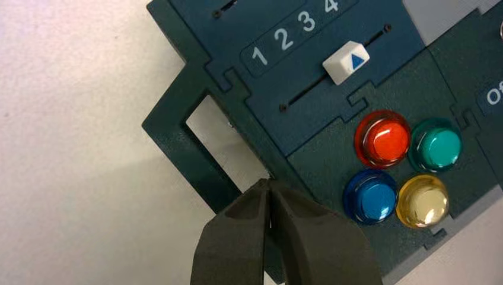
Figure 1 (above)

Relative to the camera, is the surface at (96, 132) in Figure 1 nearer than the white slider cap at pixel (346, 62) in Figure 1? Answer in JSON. {"answer": false}
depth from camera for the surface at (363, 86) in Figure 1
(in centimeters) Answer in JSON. {"answer_cm": 13.5}
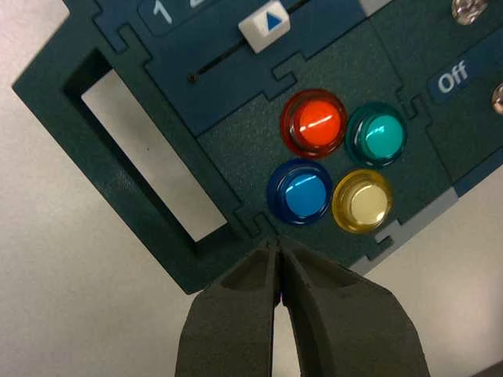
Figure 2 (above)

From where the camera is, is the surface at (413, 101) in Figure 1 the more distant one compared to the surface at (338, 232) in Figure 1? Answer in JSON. {"answer": true}
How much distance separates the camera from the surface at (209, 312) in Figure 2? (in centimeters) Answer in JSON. {"answer_cm": 7.7}
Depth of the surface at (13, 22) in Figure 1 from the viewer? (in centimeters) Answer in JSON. {"answer_cm": 18.4}
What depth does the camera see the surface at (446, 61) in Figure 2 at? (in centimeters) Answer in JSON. {"answer_cm": 15.7}
